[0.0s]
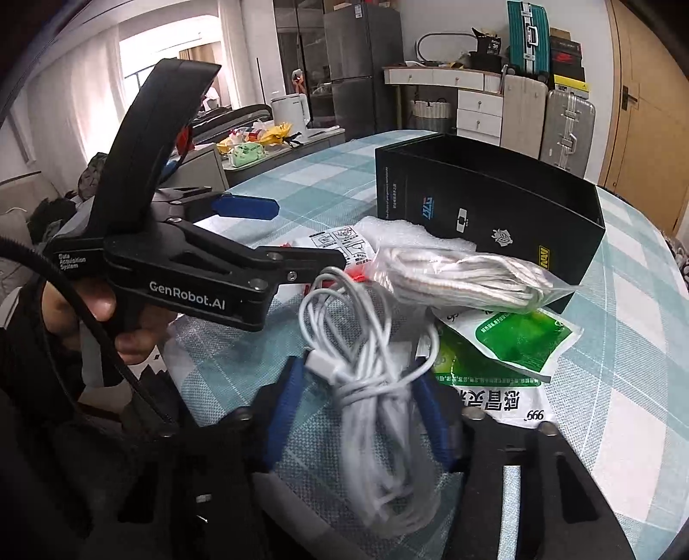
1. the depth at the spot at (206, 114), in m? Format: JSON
{"value_m": 1.55}
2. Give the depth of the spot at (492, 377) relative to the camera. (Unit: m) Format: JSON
{"value_m": 0.11}
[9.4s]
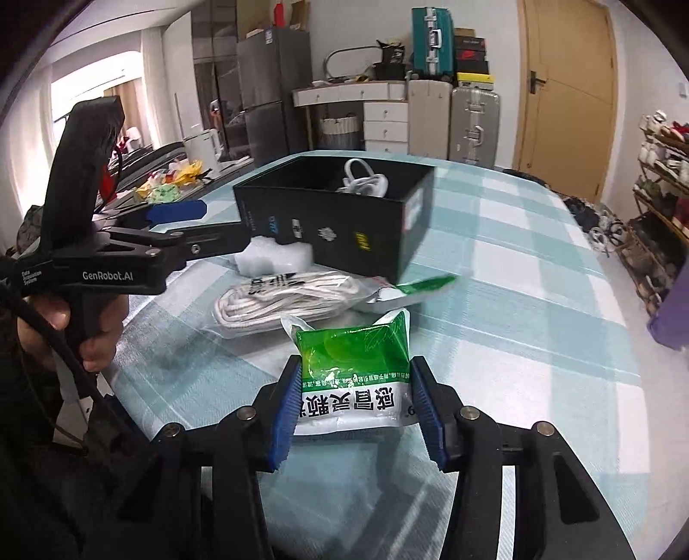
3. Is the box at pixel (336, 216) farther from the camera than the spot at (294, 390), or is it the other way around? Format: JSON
{"value": "box at pixel (336, 216)"}
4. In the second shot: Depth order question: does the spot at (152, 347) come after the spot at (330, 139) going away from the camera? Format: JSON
{"value": false}
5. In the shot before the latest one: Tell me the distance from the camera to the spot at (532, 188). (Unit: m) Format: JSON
{"value_m": 0.20}
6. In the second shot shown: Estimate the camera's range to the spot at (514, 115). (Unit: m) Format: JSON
{"value_m": 1.48}
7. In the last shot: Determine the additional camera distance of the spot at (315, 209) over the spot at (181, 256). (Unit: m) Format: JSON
{"value_m": 0.09}
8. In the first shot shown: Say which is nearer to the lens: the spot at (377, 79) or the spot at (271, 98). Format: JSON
{"value": "spot at (377, 79)"}
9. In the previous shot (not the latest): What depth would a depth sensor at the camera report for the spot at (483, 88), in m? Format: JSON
{"value_m": 1.22}
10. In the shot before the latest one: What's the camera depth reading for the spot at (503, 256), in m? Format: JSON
{"value_m": 0.11}
